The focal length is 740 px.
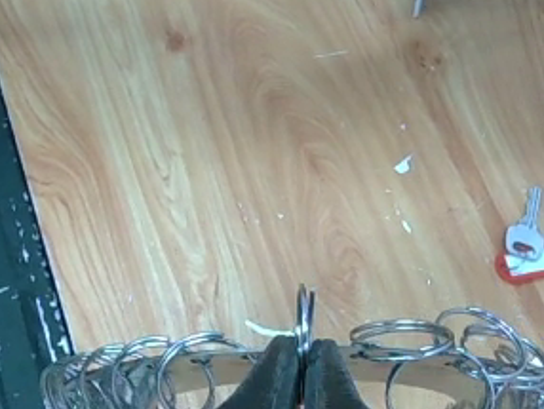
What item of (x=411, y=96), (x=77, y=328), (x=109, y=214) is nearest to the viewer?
(x=77, y=328)

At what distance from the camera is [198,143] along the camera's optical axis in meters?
0.482

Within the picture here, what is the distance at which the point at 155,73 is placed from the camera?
19.75 inches

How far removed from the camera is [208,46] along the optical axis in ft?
1.675

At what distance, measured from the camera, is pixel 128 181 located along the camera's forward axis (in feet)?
1.546

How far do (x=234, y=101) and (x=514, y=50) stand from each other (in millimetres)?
198

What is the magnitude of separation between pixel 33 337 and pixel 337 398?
1.182 feet

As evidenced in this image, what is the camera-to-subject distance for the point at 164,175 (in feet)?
1.550

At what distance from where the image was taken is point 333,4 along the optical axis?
0.525m

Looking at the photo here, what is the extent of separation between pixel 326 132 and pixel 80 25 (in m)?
0.180

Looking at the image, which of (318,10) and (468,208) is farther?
(318,10)

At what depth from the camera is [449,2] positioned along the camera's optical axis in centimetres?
52.8

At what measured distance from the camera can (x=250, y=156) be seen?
0.478m

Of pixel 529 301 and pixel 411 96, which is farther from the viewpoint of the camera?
pixel 411 96

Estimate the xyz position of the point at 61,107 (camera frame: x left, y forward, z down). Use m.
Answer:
(0.133, 0.491, -0.061)

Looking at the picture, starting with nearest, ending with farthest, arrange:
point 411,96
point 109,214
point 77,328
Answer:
1. point 77,328
2. point 109,214
3. point 411,96

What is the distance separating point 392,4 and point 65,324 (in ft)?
1.005

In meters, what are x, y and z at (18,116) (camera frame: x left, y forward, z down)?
(0.160, 0.488, -0.054)

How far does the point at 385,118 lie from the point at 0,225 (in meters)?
0.249

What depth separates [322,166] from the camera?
0.476 m

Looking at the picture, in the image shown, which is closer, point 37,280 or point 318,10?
point 37,280

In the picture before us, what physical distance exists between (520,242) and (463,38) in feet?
0.505

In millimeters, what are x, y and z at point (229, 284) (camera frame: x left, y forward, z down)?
(25, 445, 48)
